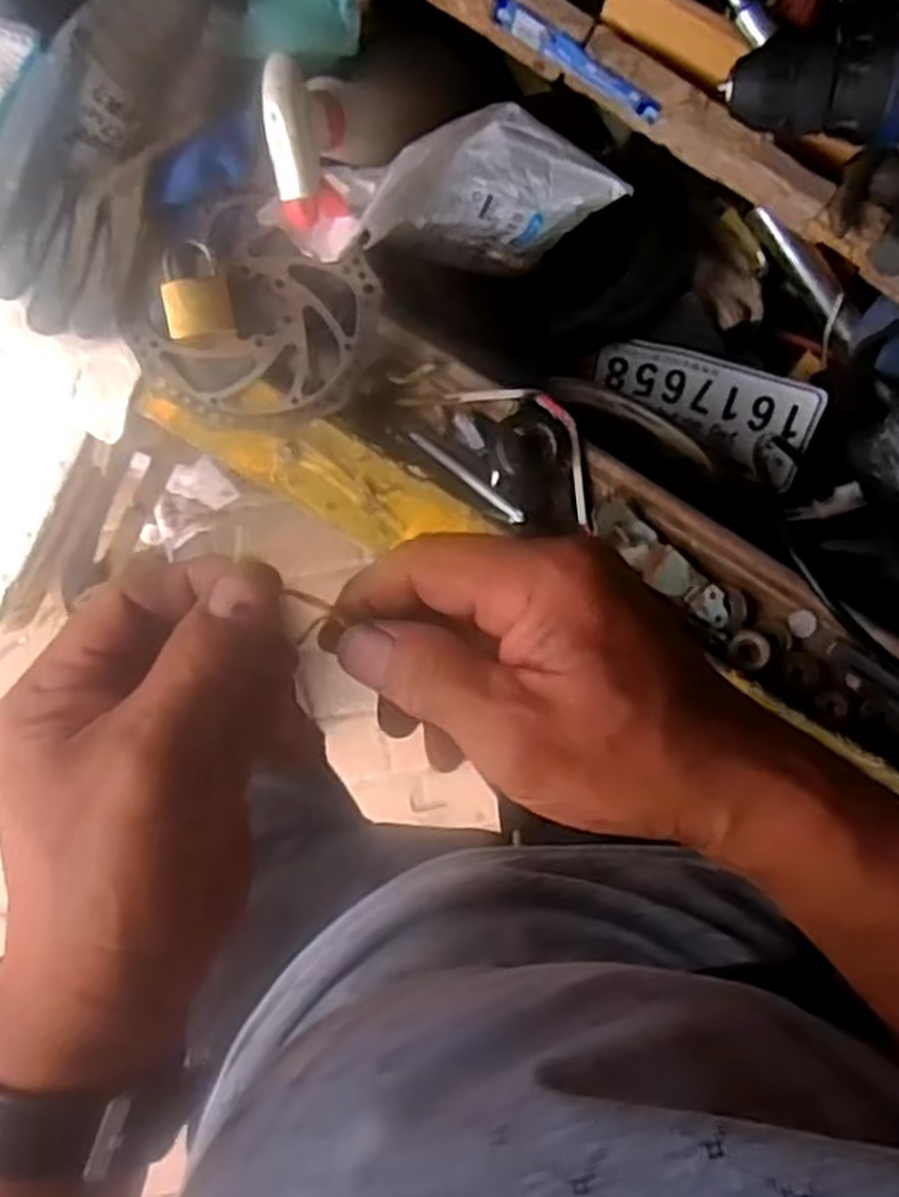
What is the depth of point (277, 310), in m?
0.54
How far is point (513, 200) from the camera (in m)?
0.61
